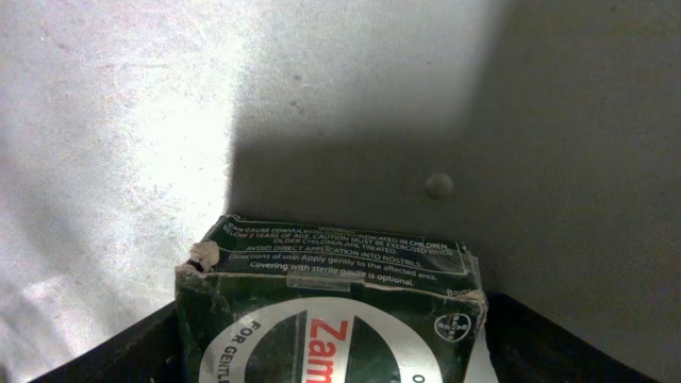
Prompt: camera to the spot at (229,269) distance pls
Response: About 0.066 m

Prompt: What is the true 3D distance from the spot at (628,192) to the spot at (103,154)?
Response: About 0.124 m

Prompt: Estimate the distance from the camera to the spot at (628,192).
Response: About 0.079 m

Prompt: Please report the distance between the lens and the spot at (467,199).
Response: About 0.081 m

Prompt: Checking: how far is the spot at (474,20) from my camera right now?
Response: About 0.068 m

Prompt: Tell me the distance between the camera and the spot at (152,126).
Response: About 0.080 m

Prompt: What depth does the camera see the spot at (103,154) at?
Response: About 0.083 m

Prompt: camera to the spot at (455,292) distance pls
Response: About 0.067 m

